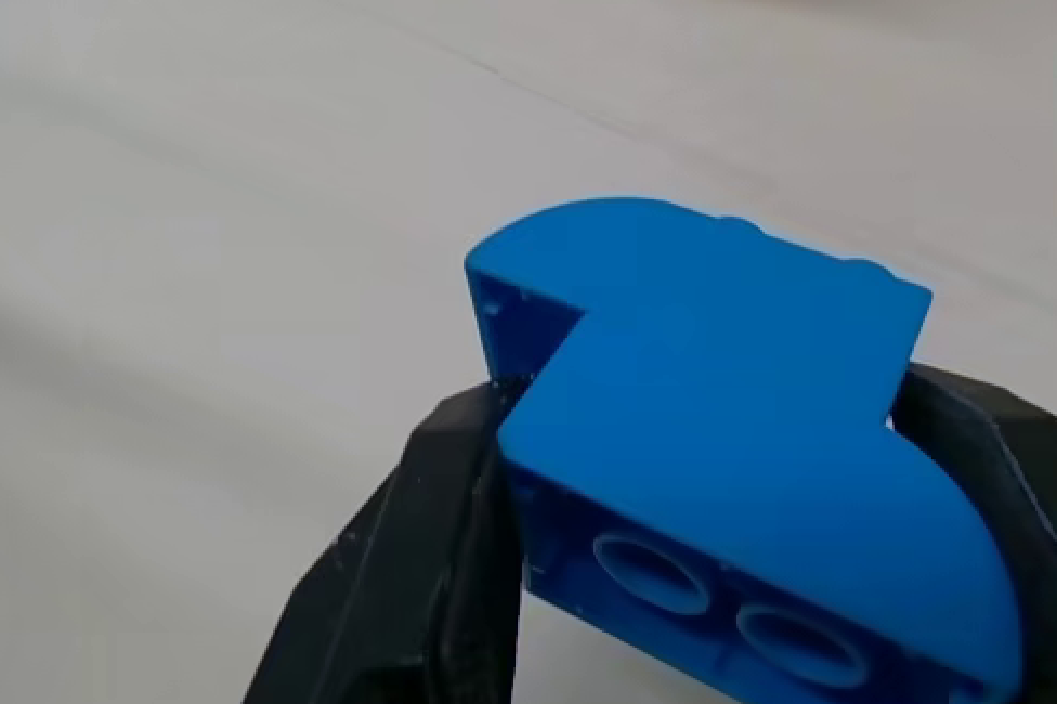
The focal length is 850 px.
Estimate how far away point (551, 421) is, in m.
0.077
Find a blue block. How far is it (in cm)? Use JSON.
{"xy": [726, 505], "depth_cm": 7.1}
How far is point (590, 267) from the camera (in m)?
0.094
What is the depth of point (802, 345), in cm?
8.5
